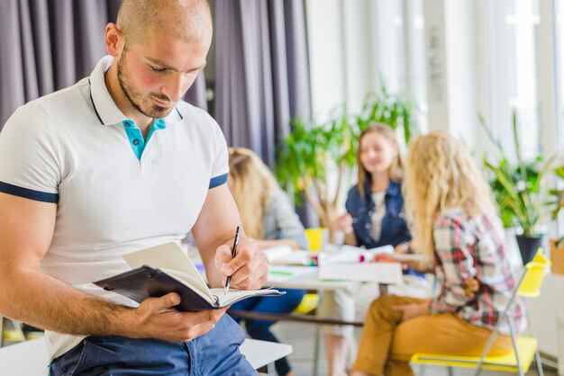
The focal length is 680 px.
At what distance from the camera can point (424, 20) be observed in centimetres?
490

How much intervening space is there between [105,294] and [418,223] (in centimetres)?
165

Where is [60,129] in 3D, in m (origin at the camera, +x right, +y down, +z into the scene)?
(-0.49, -0.13, 1.49)

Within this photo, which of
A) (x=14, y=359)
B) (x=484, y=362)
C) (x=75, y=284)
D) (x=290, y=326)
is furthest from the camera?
(x=290, y=326)

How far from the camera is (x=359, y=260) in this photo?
3115mm

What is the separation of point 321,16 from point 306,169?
1.54 m

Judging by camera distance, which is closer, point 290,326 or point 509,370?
point 509,370

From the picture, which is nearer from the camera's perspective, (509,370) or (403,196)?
(509,370)

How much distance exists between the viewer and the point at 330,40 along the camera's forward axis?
616 centimetres

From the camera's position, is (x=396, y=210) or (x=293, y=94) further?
(x=293, y=94)

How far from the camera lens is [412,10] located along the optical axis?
5.48 metres

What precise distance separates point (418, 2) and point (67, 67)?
2.80m

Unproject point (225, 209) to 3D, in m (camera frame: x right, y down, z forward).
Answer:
(-0.15, 0.06, 1.81)

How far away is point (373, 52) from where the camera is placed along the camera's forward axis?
240 inches

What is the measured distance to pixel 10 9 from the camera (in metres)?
4.05

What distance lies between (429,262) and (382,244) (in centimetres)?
115

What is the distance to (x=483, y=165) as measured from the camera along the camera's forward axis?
168 inches

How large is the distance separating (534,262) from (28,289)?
6.34 ft

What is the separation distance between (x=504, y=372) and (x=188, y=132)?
2.80 m

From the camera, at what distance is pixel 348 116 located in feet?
17.7

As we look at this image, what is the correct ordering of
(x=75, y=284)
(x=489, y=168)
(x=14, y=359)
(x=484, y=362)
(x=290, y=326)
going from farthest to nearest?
(x=290, y=326)
(x=489, y=168)
(x=484, y=362)
(x=14, y=359)
(x=75, y=284)

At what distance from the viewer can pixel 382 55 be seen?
19.9ft

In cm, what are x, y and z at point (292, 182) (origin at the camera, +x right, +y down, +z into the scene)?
(9, -5, 562)
